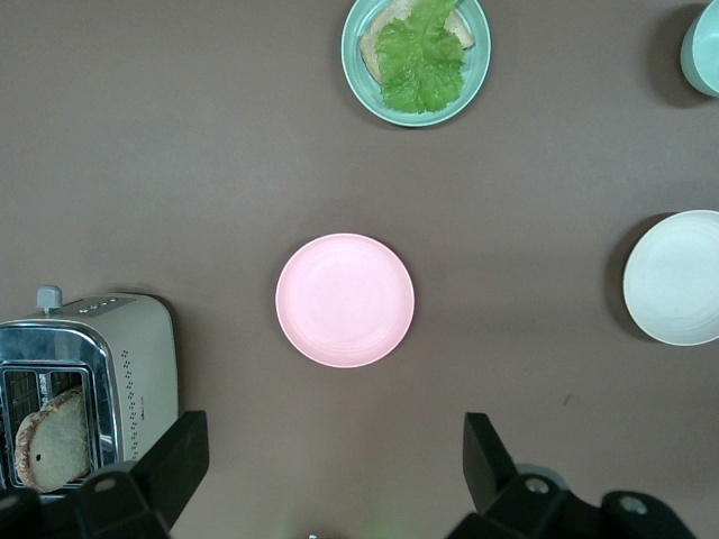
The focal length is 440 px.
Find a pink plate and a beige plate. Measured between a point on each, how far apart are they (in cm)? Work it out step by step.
Pink plate: at (344, 300), depth: about 64.5 cm
Beige plate: at (675, 279), depth: about 62.0 cm
Difference across the image: about 47.8 cm
Depth difference = 64.5 - 62.0 = 2.5 cm
Distance = sqrt(difference across the image^2 + depth difference^2) = sqrt(47.8^2 + 2.5^2) = 47.9 cm
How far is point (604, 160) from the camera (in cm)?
61.0
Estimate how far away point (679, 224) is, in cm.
60.4
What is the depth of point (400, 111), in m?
0.590
